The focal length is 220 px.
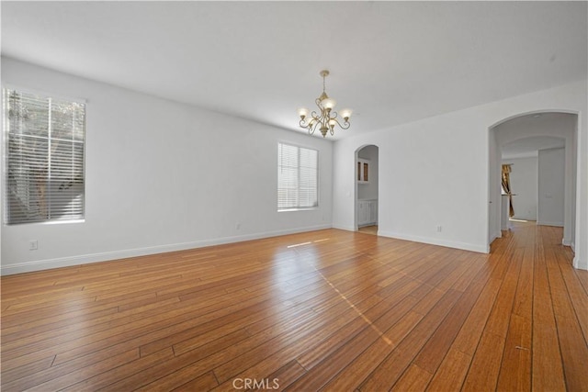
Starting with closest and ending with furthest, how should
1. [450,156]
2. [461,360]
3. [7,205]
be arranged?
[461,360], [7,205], [450,156]

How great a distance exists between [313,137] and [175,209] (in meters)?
4.08

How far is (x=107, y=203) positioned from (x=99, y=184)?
0.30 m

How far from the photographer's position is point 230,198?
15.7 feet

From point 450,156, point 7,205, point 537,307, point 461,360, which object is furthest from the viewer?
point 450,156

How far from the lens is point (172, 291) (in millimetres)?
2436

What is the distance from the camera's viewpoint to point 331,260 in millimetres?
3574

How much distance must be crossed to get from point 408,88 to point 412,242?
320 centimetres

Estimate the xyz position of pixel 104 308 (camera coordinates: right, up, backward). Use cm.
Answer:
(-181, -107, -207)

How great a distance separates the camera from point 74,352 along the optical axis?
150 centimetres

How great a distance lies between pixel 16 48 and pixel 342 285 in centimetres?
478

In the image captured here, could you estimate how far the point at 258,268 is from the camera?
3.18 m

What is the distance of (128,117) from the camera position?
3.60 metres

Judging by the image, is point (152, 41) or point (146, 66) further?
point (146, 66)

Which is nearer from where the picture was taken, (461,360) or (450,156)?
(461,360)

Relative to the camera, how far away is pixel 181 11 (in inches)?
79.0

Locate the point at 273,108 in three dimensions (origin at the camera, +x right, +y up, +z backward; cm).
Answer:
(-41, 173, -430)

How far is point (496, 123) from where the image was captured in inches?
156

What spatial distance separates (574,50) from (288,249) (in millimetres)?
4657

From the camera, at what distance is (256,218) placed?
5.24 metres

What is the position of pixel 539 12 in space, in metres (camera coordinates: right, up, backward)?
(2.24, 1.67, -1.98)

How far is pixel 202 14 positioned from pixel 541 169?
428 inches
